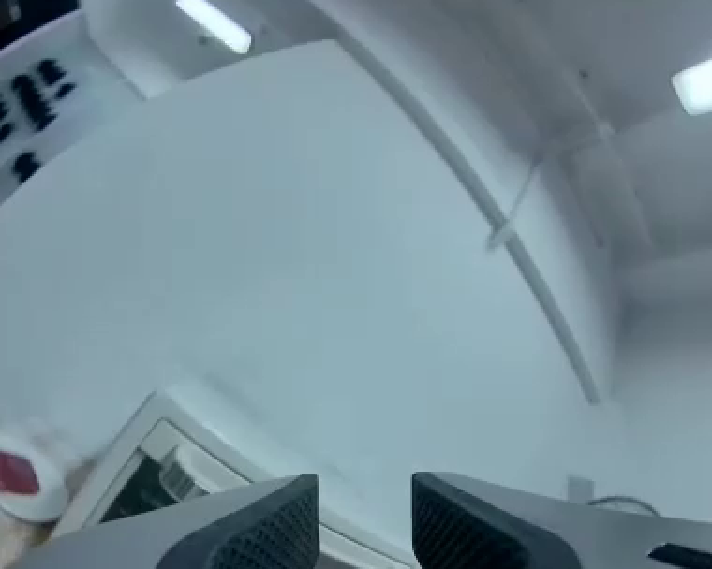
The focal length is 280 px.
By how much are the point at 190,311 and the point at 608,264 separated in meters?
2.393

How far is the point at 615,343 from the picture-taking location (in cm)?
147.0

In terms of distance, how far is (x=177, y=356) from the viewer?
1.597ft

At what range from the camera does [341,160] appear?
795mm

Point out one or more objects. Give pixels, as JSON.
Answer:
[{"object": "oven", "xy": [184, 468]}]

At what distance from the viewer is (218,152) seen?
2.083ft

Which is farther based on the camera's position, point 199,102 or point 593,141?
point 593,141

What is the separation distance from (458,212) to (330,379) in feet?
2.398

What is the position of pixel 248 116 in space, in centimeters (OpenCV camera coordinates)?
(-28.0, -45.3, 69.7)

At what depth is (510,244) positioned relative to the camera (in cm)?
109.0

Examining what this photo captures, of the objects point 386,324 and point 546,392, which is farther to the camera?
point 546,392

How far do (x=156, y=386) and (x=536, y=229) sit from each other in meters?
1.469

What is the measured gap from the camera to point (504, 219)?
41.71 inches

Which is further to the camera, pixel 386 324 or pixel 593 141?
pixel 593 141

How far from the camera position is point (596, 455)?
106.6cm

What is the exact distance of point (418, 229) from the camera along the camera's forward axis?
866 millimetres

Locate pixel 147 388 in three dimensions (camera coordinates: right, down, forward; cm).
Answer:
(-40.0, 18.3, 44.2)

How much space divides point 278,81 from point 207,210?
0.493 m
